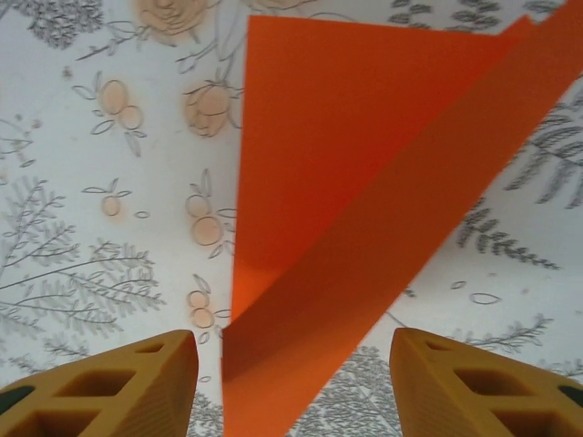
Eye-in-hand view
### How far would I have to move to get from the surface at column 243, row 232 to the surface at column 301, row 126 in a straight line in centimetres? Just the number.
4.3

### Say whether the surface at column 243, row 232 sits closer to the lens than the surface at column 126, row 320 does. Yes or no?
Yes.

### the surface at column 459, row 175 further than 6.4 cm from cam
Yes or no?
Yes.

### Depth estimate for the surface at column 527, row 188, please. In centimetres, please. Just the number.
10.7

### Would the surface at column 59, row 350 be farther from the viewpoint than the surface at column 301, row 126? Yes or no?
Yes.

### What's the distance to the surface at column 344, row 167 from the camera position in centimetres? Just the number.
11.7

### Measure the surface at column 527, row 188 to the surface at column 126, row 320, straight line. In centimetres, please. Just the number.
16.1

